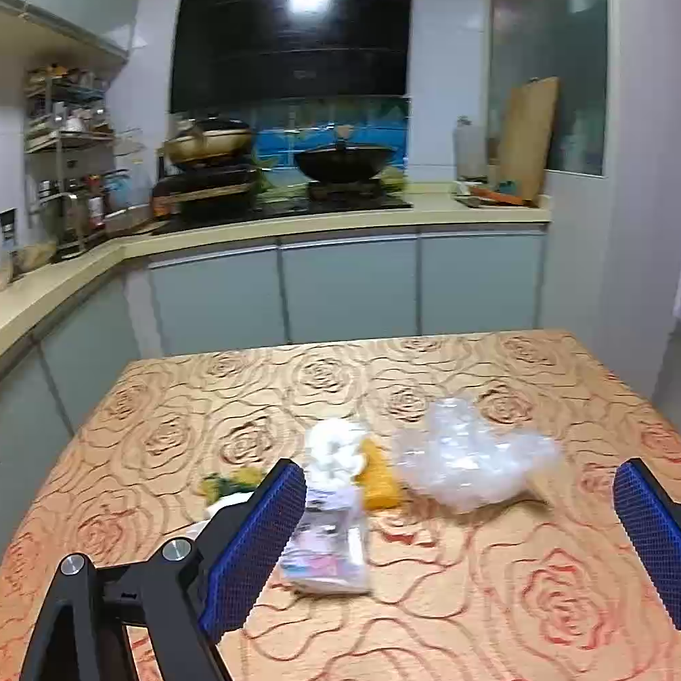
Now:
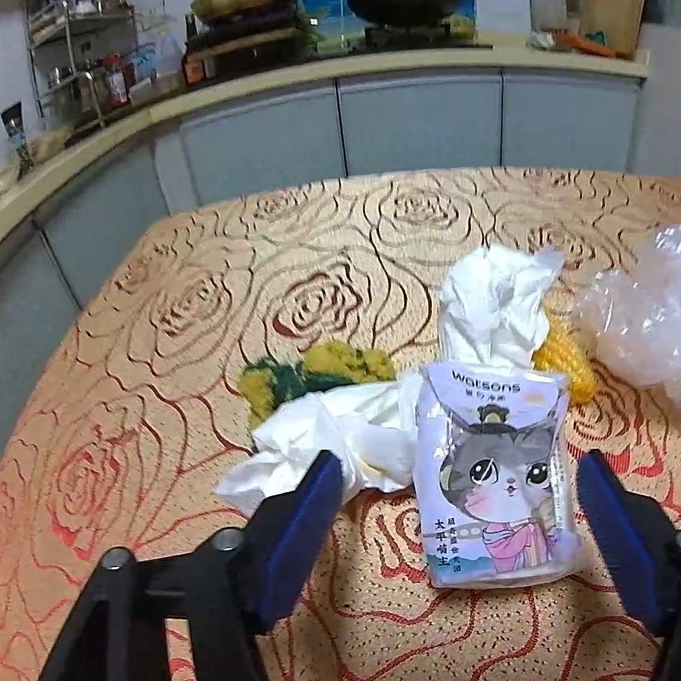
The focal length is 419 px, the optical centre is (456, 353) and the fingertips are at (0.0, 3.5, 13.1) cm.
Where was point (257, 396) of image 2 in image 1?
[209, 493]
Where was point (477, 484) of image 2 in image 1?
[302, 532]
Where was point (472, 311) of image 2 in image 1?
[319, 454]
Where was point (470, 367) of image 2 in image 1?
[315, 482]
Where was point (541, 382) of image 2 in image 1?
[346, 490]
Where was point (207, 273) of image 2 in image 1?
[176, 414]
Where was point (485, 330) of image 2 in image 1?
[325, 464]
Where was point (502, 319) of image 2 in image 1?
[333, 458]
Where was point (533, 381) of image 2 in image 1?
[342, 490]
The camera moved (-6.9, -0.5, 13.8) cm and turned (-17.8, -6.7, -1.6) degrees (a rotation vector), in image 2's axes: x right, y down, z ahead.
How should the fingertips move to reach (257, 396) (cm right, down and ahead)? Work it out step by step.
Match in image 1: (209, 493)
Lens distortion: too large to triangulate
Estimated depth ≈ 14.6 cm
Right of the camera ≈ -7.6 cm
Down from the camera ≈ 1.6 cm
From the fingertips = (right, down, depth) - fingertips = (-7.6, 1.6, 14.6) - (0.0, 3.5, 13.1) = (-7.6, -1.9, 1.5) cm
Between the fingers? no
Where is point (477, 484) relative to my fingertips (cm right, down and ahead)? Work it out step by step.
Match in image 1: (302, 532)
Lens distortion: too large to triangulate
Estimated depth ≈ 10.9 cm
Right of the camera = (x - centre x) * depth / focal length = (477 - 456) * 10.9 / 419 = 0.5 cm
Down from the camera = (y - centre y) * depth / focal length = (484 - 353) * 10.9 / 419 = 3.4 cm
From the fingertips = (right, down, depth) - fingertips = (0.5, 3.4, 10.9) - (0.0, 3.5, 13.1) = (0.5, -0.1, -2.2) cm
Between the fingers? yes
